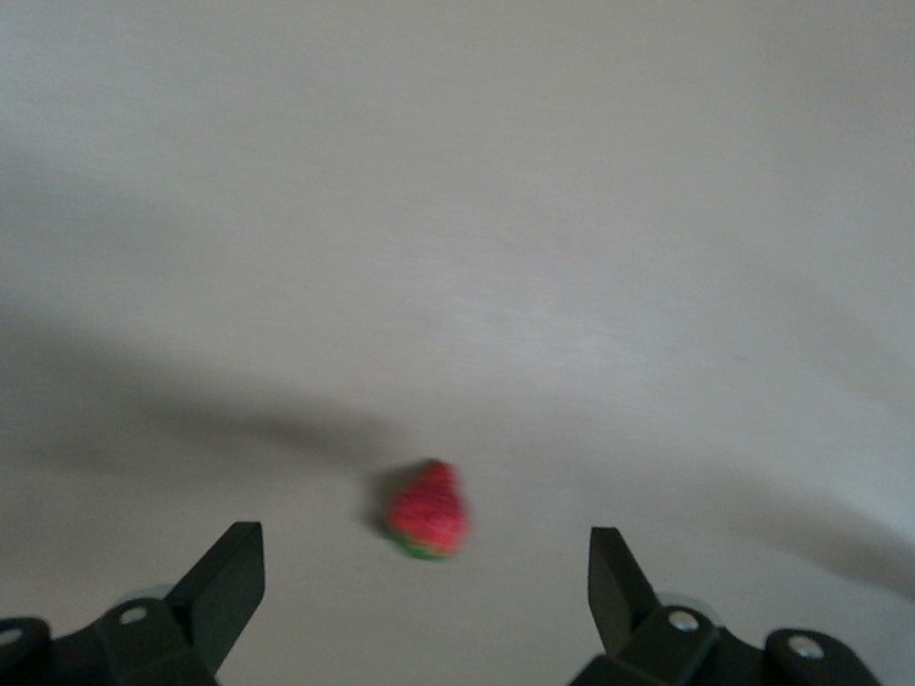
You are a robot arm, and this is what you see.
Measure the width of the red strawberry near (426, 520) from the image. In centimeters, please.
about 3.2 centimeters

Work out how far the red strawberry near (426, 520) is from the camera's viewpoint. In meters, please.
about 0.220 meters

